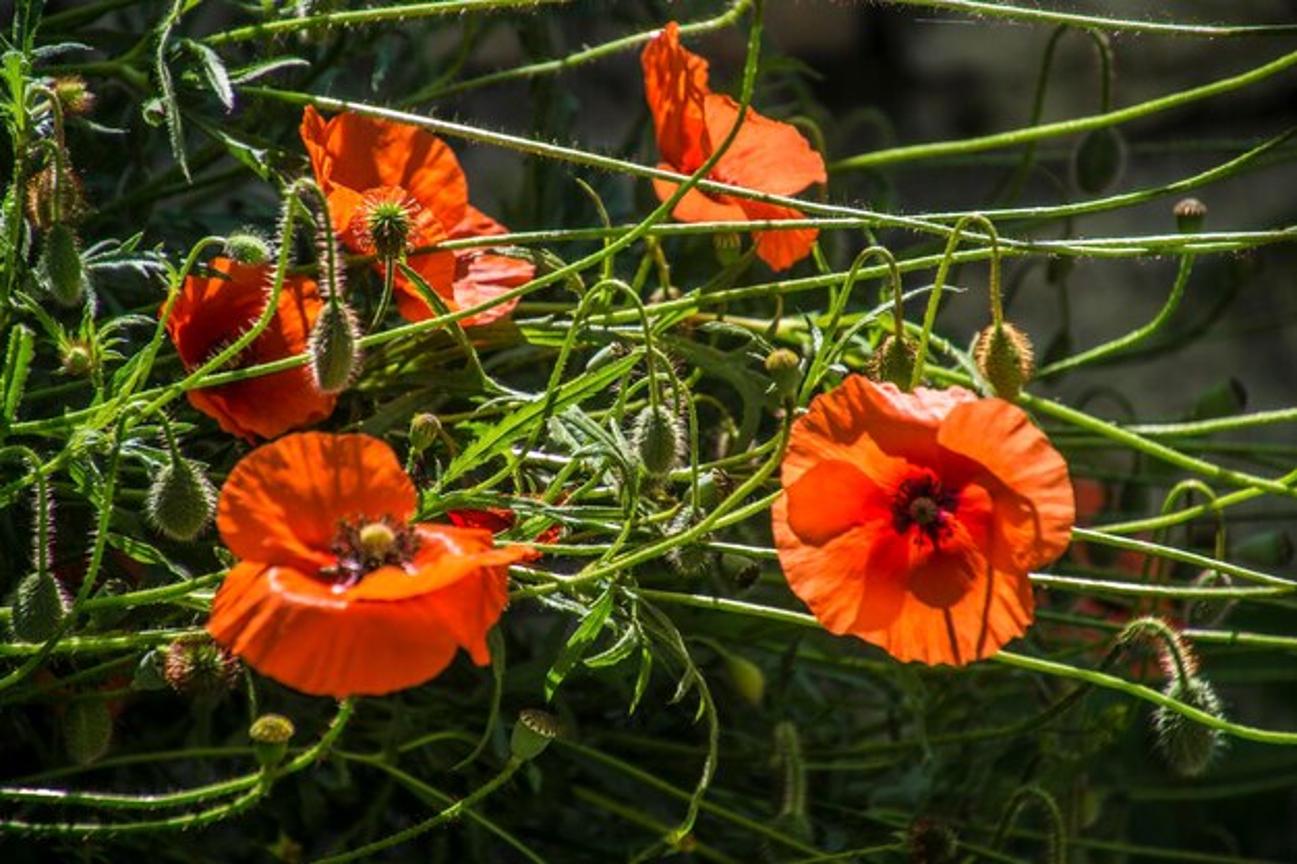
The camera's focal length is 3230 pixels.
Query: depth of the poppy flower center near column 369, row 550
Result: 69.3 cm
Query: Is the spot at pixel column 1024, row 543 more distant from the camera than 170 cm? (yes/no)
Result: no
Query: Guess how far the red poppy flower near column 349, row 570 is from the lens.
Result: 69.7 cm
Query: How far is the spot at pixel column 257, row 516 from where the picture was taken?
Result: 68.7 cm
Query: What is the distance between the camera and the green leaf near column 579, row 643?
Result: 74.7 cm
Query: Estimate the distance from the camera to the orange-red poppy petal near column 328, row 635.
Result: 66.9 cm
